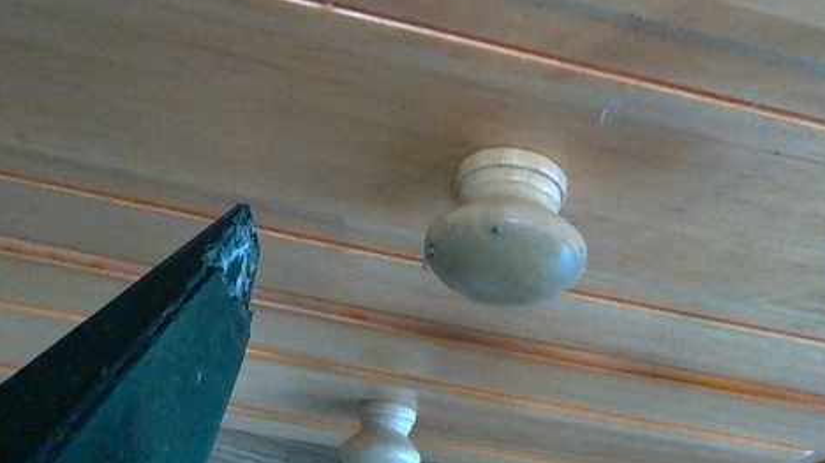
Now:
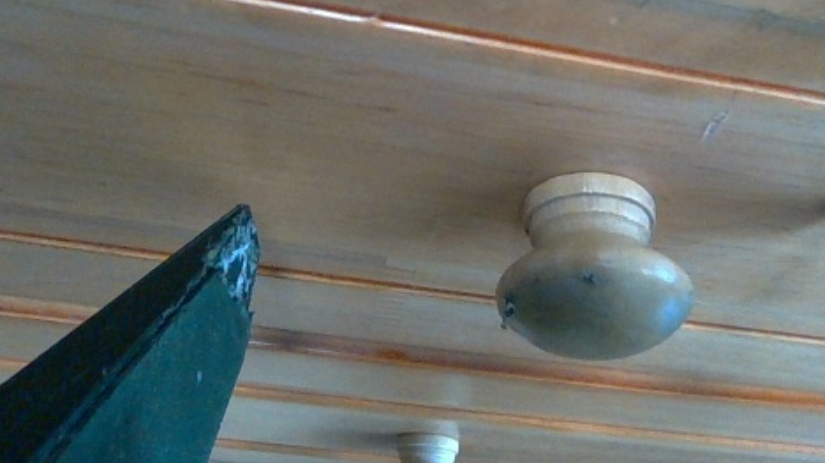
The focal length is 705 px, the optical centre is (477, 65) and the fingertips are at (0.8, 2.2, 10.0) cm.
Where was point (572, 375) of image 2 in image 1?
[516, 347]
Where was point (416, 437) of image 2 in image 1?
[377, 404]
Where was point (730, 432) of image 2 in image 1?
[664, 416]
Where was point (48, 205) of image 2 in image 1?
[58, 152]
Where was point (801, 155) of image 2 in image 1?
[684, 143]
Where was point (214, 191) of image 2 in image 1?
[199, 147]
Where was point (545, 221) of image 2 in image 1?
[470, 186]
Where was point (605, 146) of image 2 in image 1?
[521, 126]
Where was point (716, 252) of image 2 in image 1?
[625, 229]
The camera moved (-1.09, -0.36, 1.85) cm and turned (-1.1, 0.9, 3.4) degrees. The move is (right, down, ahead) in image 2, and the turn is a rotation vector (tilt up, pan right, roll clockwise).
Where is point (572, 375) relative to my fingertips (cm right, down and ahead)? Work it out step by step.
Match in image 1: (516, 347)
Lens distortion: small
With the camera's turn undone = (516, 347) rotated by (1.1, -0.9, -3.4) degrees = (521, 329)
Disparity in x = 521 − 572 = -51 px
Pixels from centre = 521 − 477 = 44 px
Depth = (focal length × move right − pixels from centre × move ahead) / disparity = (705 × (-1.09) − 44 × 1.85) / (-51) = (-768.45 − 81.4) / (-51) = -849.85 / (-51) = 16.7 cm
Right of the camera = (x − centre x) × depth / focal length = (572 − 477) × 16.7 / 705 = 2.3 cm
Down from the camera = (y − centre y) × depth / focal length = (375 − 65) × 16.7 / 705 = 7.3 cm
From the fingertips = (right, down, depth) − fingertips = (2.3, 7.3, 16.7) − (0.8, 2.2, 10.0) = (1.5, 5.1, 6.7) cm
Between the fingers? no
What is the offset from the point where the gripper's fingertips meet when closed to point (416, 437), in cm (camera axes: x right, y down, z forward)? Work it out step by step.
Match in image 1: (377, 404)
Lens distortion: small
With the camera's turn undone = (377, 404) rotated by (1.1, -0.9, -3.4) degrees = (386, 394)
Disparity in y = 394 − 437 = -43 px
Pixels from centre = 394 − 65 = 329 px
Depth = (focal length × move down − pixels from centre × move ahead) / disparity = (705 × (-0.36) − 329 × 1.85) / (-43) = (-253.8 − 608.65) / (-43) = -862.45 / (-43) = 20.1 cm
Right of the camera = (x − centre x) × depth / focal length = (416 − 477) × 20.1 / 705 = -1.7 cm
Down from the camera = (y − centre y) × depth / focal length = (437 − 65) × 20.1 / 705 = 10.6 cm
From the fingertips = (right, down, depth) − fingertips = (-1.7, 10.6, 20.1) − (0.8, 2.2, 10.0) = (-2.5, 8.4, 10.1) cm
Between the fingers? no
